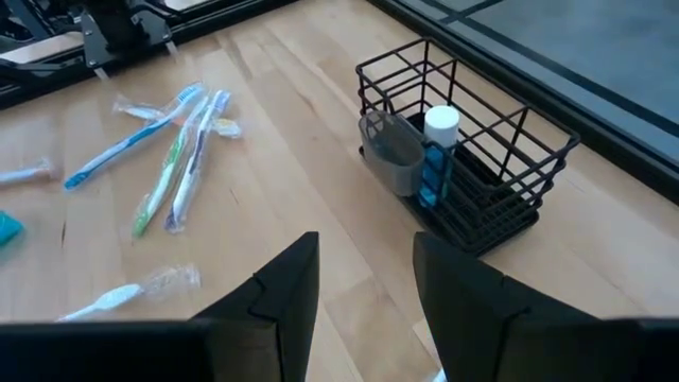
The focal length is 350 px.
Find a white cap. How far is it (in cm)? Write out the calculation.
Position in the image: (441, 117)
Edges: (441, 105), (441, 144)
Size in the image = 144 - 105 = 39 px
True size ≈ 2.7 cm
Distance from the camera = focal length × true size / size in the image = 350 × 2.7 / 39 = 24.2 cm
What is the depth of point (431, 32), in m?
0.453
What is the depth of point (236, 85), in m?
0.455
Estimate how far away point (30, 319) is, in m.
0.285
